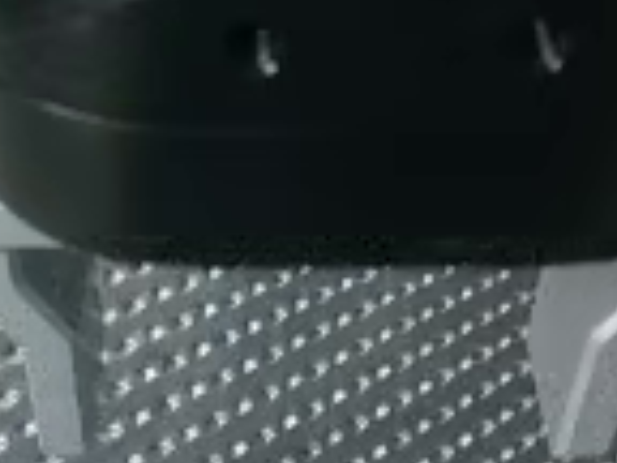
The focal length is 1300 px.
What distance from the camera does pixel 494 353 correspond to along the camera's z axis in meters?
0.584

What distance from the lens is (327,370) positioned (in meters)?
0.536

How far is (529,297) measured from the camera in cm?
61.5

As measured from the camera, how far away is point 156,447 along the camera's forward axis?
1.578 feet

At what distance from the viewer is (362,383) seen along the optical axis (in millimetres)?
541

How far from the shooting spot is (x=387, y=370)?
21.68 inches
